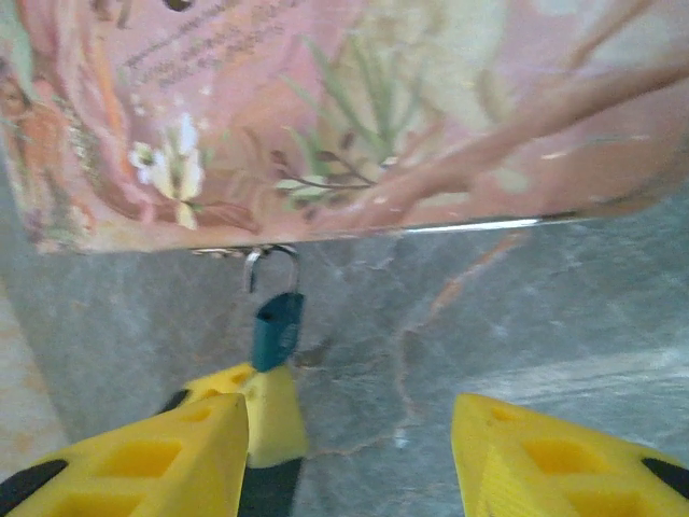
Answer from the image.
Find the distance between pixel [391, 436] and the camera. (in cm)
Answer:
About 21 centimeters from the camera.
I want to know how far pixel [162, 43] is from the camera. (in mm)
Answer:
Roughly 114 millimeters from the viewpoint.
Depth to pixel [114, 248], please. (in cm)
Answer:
About 15 centimeters.
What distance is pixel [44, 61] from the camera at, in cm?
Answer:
That's 15 centimeters.
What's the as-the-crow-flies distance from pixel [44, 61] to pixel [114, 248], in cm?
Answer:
Looks like 7 centimeters.
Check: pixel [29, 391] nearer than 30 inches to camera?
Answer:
yes
